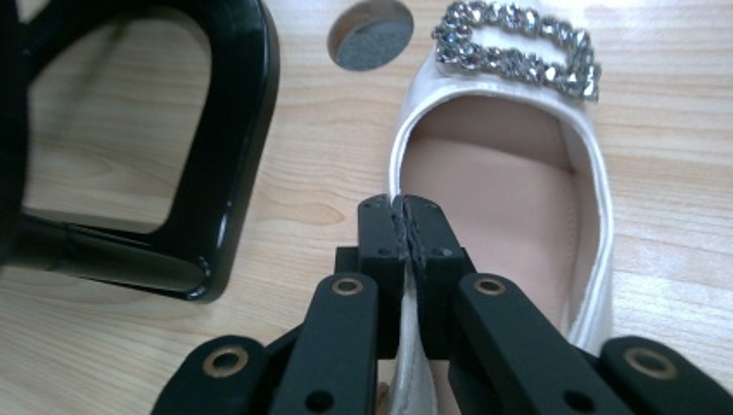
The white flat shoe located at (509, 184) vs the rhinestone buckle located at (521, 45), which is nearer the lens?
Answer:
I'd say the rhinestone buckle.
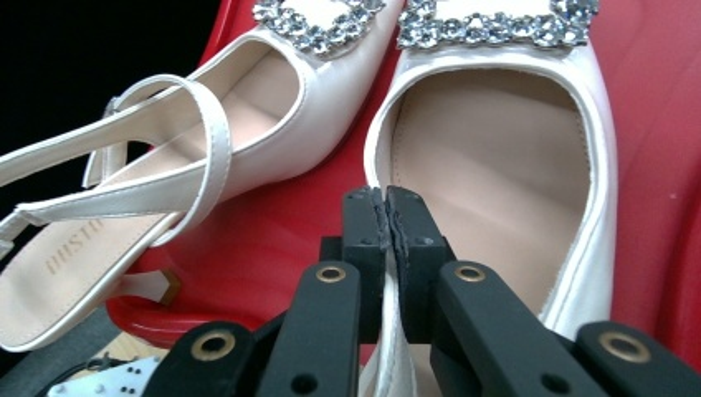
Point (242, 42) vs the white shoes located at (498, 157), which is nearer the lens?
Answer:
I'd say the white shoes located at (498, 157).
